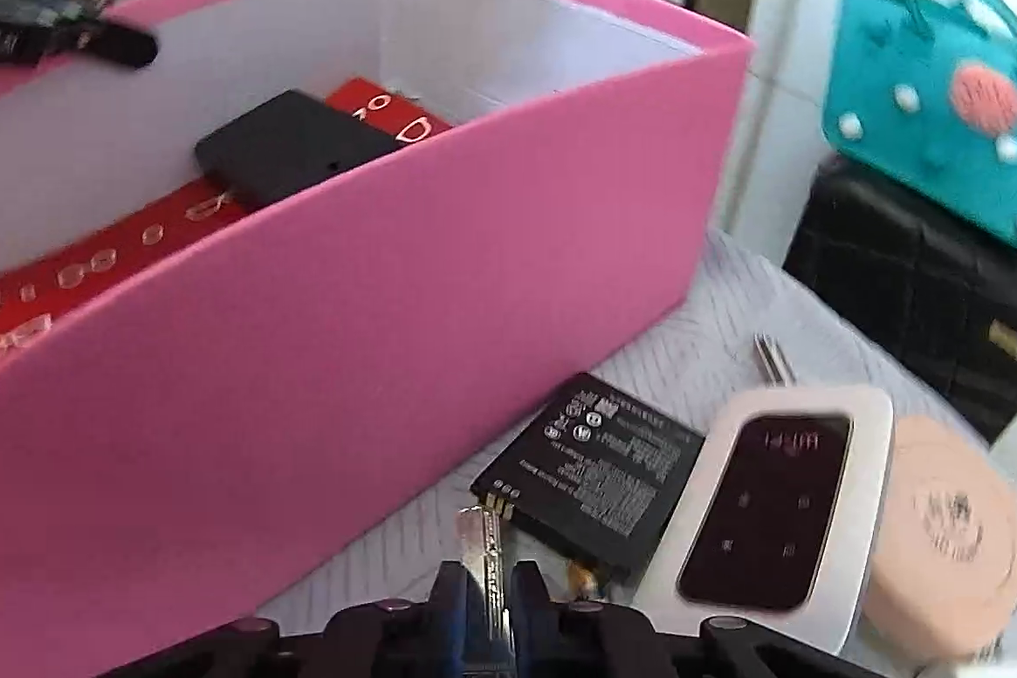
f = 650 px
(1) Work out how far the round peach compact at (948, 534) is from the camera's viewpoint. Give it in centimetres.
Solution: ~15.8 cm
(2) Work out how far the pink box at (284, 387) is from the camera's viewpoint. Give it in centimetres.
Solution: ~12.4 cm
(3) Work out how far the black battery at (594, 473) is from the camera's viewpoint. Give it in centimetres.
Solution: ~18.7 cm
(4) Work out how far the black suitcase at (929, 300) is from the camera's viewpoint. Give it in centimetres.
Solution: ~59.9 cm
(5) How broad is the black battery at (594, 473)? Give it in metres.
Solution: ~0.051 m
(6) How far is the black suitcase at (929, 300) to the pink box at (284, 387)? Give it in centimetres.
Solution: ~73.4 cm
